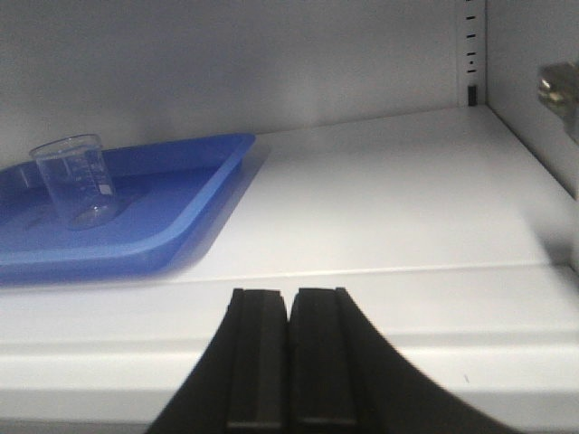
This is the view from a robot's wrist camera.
Q: Please tell me the depth of the point at column 469, row 155 as seen from the camera. (Unit: centimeters) Return JSON.
A: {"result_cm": 38.8}
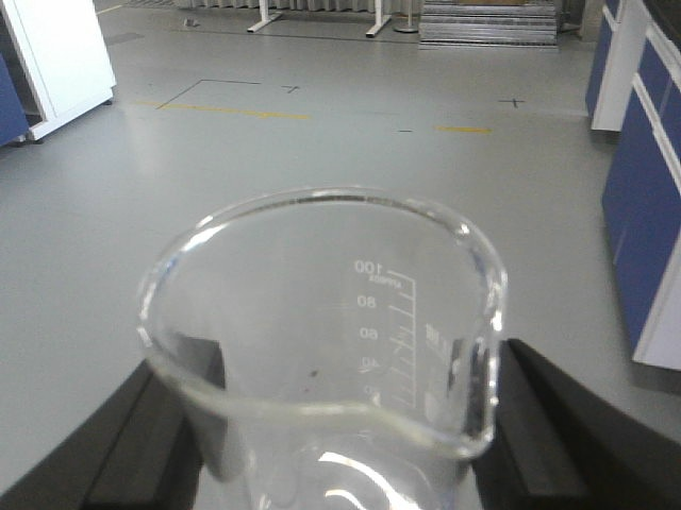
Q: Please tell me the depth of the point at column 594, row 166 as seen from the camera. (Unit: centimeters) Return JSON.
A: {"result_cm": 228.1}
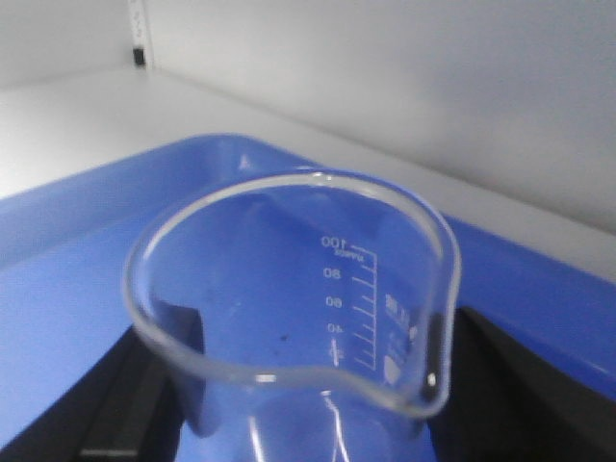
Q: Please tell me the depth of the point at column 144, row 84 as seen from the camera. (Unit: centimeters) Return JSON.
A: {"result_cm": 54.3}
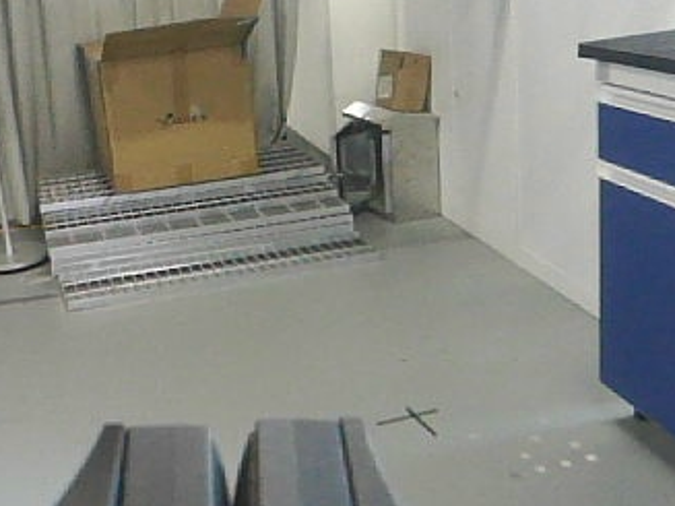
Q: Please tell me the depth of the point at column 244, row 412 as seen from the camera. (Unit: centimeters) Return JSON.
A: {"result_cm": 223.2}
